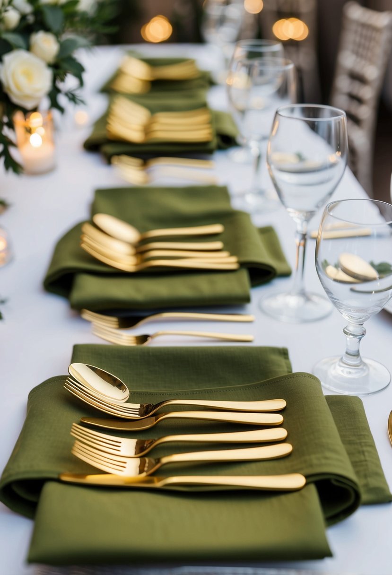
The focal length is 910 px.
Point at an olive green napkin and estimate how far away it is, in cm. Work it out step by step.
Position in the image: (166, 284)
Endpoints: (48, 268), (278, 241)
Size in the image = sqrt((278 - 48)**2 + (268 - 241)**2) = 232 px
True size ~ 26.9 cm
Distance = focal length * true size / size in the image = 910 * 26.9 / 232 = 105.5 cm
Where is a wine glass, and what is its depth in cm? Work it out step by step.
Position in the image: (305, 190)
Endpoints: (295, 321), (310, 106)
Size in the image = sqrt((310 - 295)**2 + (321 - 106)**2) = 216 px
True size ~ 23.7 cm
Distance = focal length * true size / size in the image = 910 * 23.7 / 216 = 99.8 cm
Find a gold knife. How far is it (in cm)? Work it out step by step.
Position in the image: (193, 480)
Endpoints: (58, 476), (305, 482)
Size in the image = sqrt((305 - 58)**2 + (482 - 476)**2) = 247 px
True size ~ 20.3 cm
Distance = focal length * true size / size in the image = 910 * 20.3 / 247 = 74.8 cm
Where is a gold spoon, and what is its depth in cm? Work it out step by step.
Position in the image: (138, 236)
Endpoints: (95, 223), (220, 233)
Size in the image = sqrt((220 - 95)**2 + (233 - 223)**2) = 125 px
True size ~ 15.6 cm
Distance = focal length * true size / size in the image = 910 * 15.6 / 125 = 113.6 cm
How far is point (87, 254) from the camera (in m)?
1.079
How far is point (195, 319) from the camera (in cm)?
99.9
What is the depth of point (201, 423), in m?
0.809
